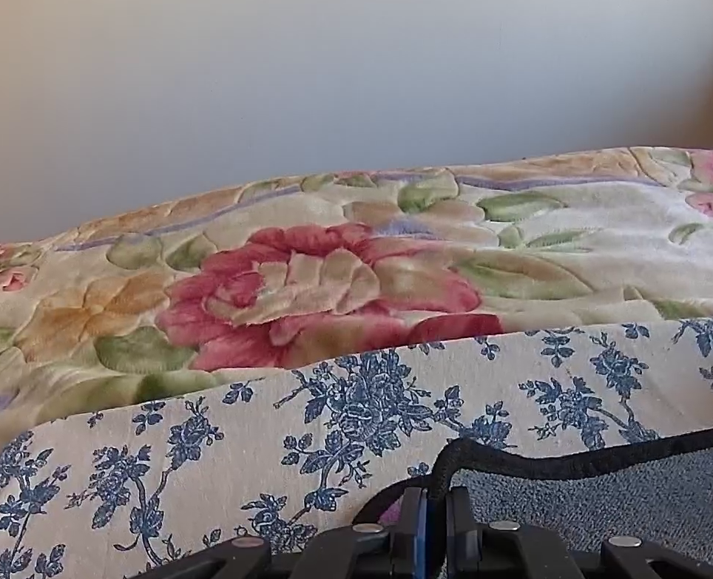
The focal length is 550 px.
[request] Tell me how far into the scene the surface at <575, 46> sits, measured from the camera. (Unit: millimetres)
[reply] About 1253 millimetres.
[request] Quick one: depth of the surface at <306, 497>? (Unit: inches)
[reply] About 8.0 inches.
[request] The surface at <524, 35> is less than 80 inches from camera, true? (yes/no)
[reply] Yes.
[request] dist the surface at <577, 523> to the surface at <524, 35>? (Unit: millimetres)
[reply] About 1347 millimetres.
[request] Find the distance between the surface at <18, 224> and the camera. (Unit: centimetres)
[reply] About 135.7 centimetres.
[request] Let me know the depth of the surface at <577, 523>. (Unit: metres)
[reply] About 0.160 metres.
